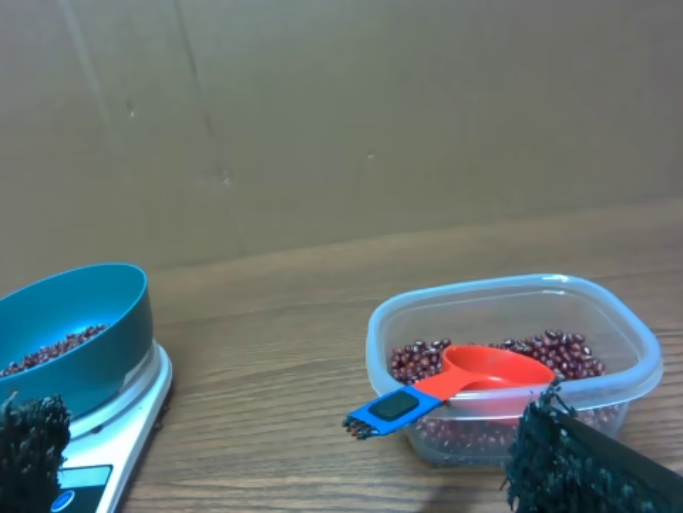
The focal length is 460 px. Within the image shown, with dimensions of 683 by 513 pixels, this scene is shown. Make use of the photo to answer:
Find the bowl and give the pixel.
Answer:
(50, 346)

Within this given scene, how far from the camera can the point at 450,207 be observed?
2.017 feet

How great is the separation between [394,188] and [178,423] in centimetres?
38.5

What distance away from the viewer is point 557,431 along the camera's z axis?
3.37 inches

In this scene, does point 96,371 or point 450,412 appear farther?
point 96,371

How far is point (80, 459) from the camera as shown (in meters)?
0.32

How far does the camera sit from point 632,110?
559 millimetres

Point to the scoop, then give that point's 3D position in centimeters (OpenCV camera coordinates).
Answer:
[468, 384], at (7.0, 7.1, 26.6)

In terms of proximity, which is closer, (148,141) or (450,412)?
(450,412)

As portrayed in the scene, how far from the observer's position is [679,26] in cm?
52.1

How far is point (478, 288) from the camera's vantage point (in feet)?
1.14

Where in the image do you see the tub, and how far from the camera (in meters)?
(527, 436), 0.096 meters

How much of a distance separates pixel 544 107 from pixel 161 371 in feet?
1.66

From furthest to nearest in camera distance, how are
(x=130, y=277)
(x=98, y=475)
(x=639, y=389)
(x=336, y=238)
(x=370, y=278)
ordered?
(x=336, y=238) > (x=370, y=278) > (x=130, y=277) > (x=98, y=475) > (x=639, y=389)

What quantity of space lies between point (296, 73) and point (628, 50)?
36.5 centimetres

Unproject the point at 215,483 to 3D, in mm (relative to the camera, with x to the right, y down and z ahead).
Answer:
(-87, 156, 309)

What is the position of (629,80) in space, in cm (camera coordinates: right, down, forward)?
(31.9, -19.6, 54.5)

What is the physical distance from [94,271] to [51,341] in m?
0.08

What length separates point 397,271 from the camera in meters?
0.54

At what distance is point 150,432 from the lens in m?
0.36
